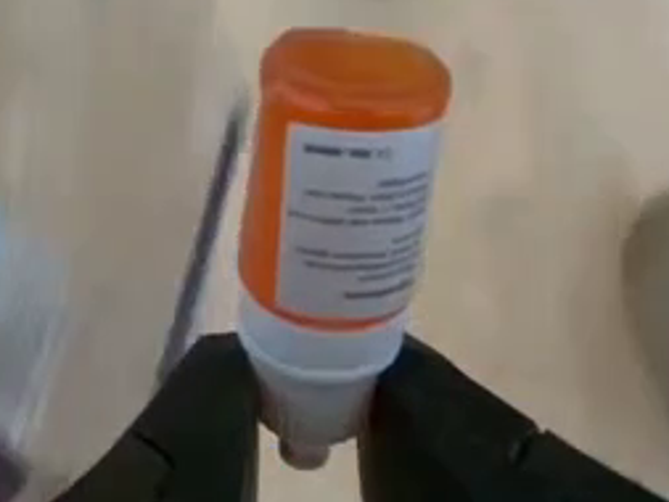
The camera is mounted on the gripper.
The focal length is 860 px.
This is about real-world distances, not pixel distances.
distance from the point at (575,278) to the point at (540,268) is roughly 15 mm
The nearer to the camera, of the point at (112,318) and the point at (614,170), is the point at (112,318).
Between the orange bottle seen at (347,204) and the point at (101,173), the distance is 205 mm.
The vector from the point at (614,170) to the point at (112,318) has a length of 218 mm.
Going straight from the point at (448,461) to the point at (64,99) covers 229 mm.
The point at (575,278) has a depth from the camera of 331 mm.
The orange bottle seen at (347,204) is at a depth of 74 mm.
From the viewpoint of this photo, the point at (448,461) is 73 mm away.
